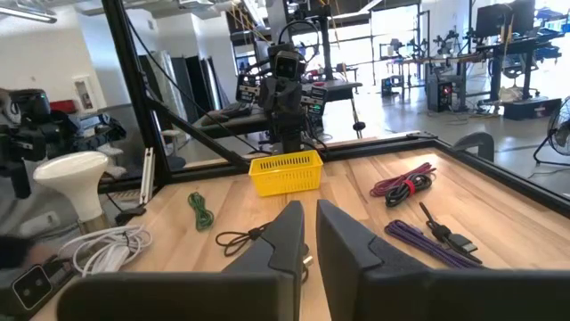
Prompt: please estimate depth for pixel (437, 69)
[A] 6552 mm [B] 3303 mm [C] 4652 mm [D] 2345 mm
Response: [C]

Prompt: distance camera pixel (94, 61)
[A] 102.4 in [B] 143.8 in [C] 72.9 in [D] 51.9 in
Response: [B]

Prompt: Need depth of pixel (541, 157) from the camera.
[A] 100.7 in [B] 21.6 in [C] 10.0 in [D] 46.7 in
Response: [A]

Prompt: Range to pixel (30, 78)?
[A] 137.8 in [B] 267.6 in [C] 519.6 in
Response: [A]

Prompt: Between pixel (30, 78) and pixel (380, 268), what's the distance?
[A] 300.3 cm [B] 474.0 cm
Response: [B]

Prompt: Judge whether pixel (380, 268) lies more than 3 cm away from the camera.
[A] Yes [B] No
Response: [A]

